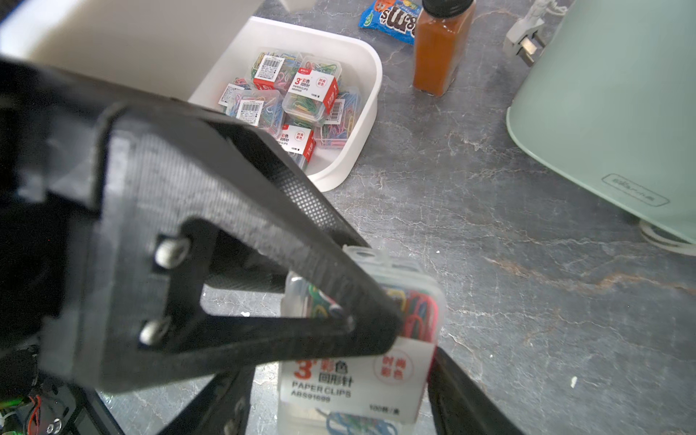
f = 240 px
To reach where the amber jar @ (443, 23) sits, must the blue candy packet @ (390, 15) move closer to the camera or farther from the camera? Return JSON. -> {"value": "closer"}
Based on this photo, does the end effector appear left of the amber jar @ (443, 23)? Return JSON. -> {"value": true}
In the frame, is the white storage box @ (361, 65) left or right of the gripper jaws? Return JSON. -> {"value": "right"}
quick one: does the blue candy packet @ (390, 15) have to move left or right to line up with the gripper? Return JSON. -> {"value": "left"}
